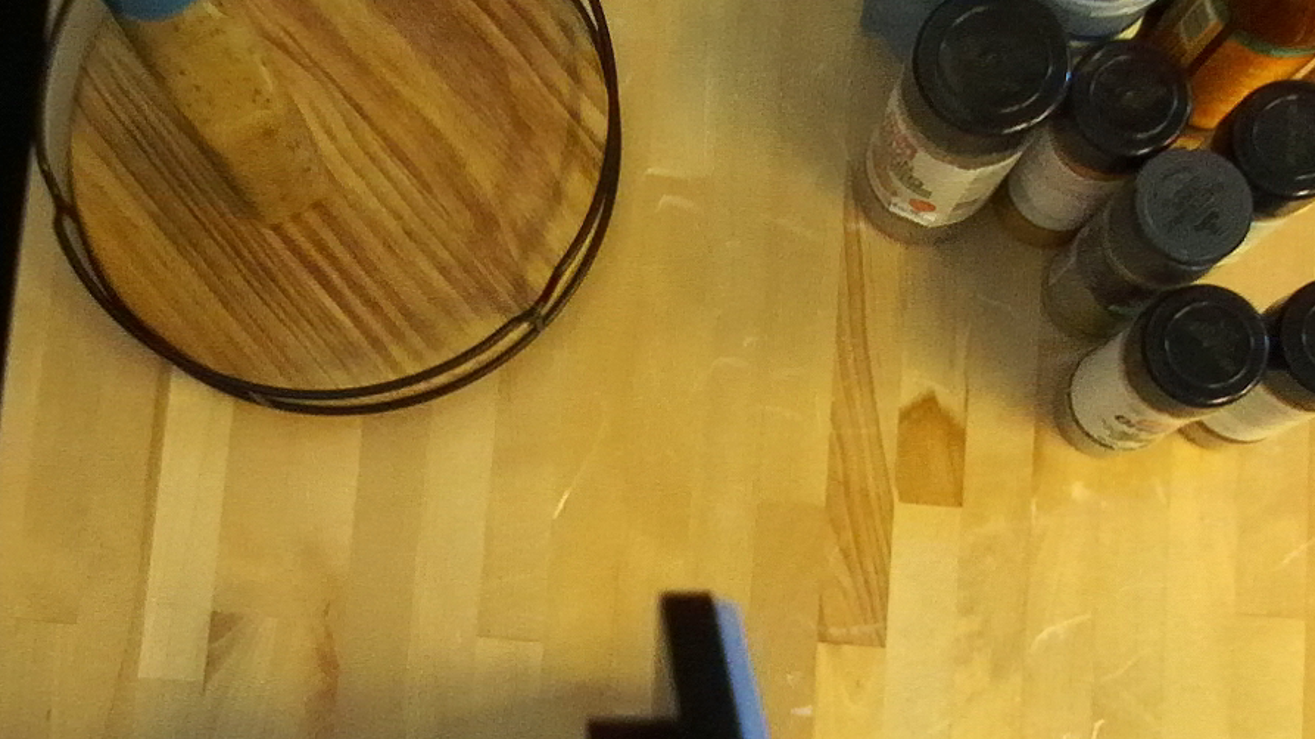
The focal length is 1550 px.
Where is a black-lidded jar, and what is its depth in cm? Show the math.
Position in the image: (1169, 225)
Opposite edges: (1107, 200), (1178, 285)
Size in the image = √((1178 - 1107)² + (285 - 200)²) = 111 px
True size ≈ 3.9 cm
Distance = focal length × true size / size in the image = 1550 × 3.9 / 111 = 54.5 cm
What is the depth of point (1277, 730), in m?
0.628
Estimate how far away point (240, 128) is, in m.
0.550
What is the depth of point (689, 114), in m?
0.669
